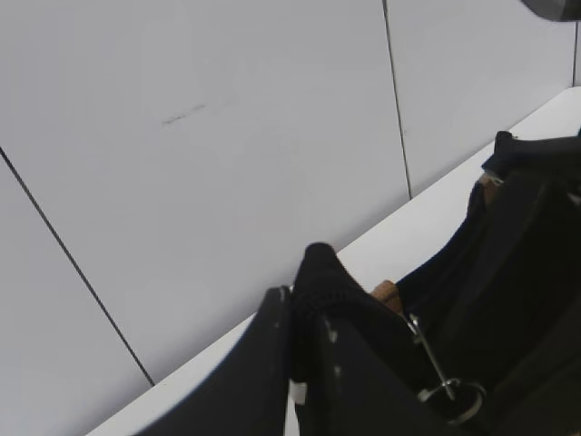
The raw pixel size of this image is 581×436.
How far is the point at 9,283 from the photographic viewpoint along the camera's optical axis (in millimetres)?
385

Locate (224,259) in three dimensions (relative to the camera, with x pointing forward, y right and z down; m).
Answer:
(0.513, -0.076, 0.065)

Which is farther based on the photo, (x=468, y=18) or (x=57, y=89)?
(x=468, y=18)

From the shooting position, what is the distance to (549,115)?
76.6 cm

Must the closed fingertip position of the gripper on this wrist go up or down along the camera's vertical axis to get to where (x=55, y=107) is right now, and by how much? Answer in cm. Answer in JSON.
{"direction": "up", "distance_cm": 11.4}

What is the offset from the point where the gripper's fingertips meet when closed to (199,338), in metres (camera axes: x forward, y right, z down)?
(0.410, -0.111, 0.124)

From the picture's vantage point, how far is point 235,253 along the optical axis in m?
0.520

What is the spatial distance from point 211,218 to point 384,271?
0.208 metres

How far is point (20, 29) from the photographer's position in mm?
340

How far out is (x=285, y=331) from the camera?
9.4 cm

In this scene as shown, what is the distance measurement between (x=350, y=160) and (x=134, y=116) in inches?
11.02

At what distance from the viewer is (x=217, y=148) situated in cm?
46.4

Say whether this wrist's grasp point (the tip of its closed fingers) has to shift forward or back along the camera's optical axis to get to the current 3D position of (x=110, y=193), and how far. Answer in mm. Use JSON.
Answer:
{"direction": "forward", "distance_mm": 295}

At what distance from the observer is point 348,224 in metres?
0.613

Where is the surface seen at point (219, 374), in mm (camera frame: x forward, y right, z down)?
(78, -12, 30)

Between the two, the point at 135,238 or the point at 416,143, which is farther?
the point at 416,143

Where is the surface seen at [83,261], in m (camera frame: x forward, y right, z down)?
(0.419, -0.193, 0.054)

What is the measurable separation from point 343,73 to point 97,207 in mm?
309

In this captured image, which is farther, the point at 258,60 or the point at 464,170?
the point at 464,170

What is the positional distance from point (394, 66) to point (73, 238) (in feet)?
1.382

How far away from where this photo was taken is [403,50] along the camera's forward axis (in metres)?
0.572

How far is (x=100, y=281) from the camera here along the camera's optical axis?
434mm

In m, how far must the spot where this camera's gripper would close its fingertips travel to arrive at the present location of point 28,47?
0.343

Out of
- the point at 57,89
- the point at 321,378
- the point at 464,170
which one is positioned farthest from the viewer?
the point at 464,170

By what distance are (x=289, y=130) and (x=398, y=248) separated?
0.198 meters

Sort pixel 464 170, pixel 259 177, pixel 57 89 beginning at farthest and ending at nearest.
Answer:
pixel 464 170, pixel 259 177, pixel 57 89

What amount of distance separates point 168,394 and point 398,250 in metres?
0.304
